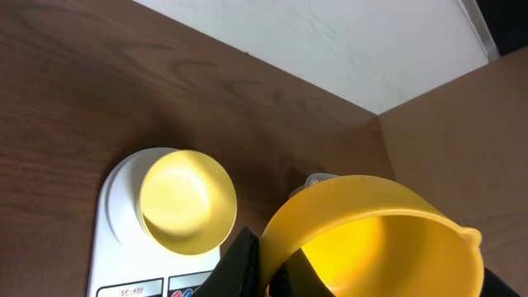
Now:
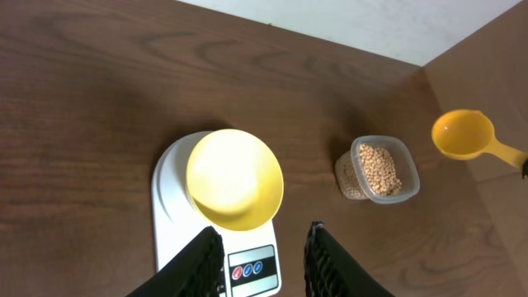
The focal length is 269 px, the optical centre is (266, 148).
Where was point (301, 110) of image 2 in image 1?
[264, 139]
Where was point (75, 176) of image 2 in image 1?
[12, 176]
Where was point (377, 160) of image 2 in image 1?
hidden
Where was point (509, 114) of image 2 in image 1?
[442, 170]
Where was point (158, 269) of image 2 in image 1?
[89, 288]
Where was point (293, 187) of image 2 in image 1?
[246, 214]
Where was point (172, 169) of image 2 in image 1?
[125, 182]
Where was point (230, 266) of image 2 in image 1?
[169, 290]
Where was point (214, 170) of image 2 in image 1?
[170, 188]
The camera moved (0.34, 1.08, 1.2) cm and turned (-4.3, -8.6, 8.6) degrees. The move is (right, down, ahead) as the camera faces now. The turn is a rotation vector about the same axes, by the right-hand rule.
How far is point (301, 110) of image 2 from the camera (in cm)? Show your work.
Same point in image 1: (264, 139)
Lens distortion: small
With the camera's turn undone = (264, 139) rotated by (4.3, 8.6, -8.6) degrees = (302, 116)
Disparity in y = 116 - 110 = 6 px, too small to triangulate
Depth by eye ≈ 51.8 cm
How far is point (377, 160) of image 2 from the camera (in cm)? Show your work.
Same point in image 1: hidden, so can't triangulate
Depth by eye ≈ 49.7 cm
